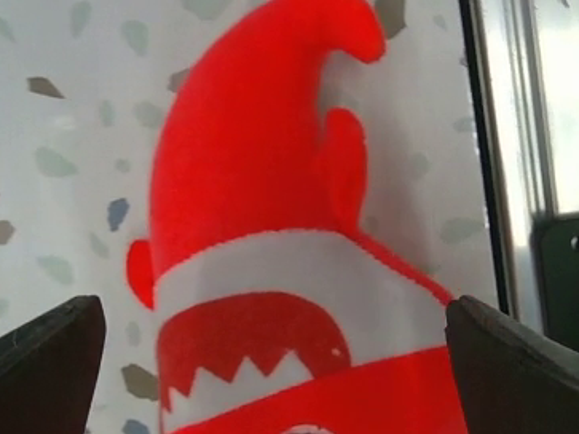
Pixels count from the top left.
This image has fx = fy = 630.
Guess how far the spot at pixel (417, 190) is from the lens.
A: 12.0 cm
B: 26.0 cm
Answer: B
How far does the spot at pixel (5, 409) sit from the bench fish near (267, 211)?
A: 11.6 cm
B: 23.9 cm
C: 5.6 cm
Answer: A
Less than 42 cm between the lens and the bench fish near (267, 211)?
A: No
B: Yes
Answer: B
